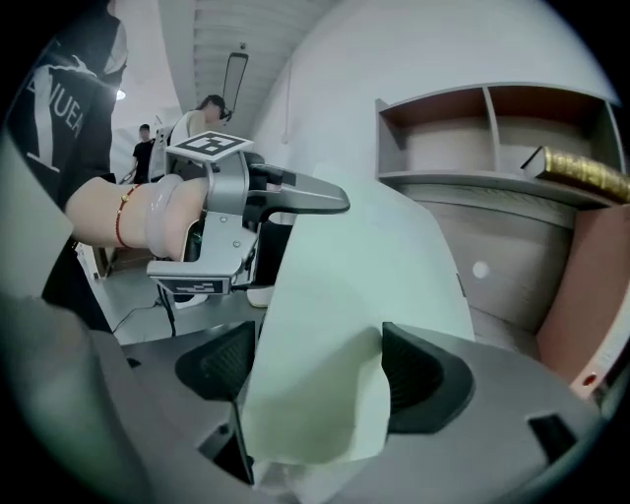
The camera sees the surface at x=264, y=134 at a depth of 1.788 meters.
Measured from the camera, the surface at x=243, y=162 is 0.103 meters away.
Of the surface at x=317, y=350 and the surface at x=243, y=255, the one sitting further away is the surface at x=243, y=255.
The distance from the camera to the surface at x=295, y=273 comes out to 0.095 meters.
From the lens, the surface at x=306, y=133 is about 0.909 meters away.
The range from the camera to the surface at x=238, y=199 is 0.096 meters.
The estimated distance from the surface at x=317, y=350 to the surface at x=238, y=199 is 0.112 meters.
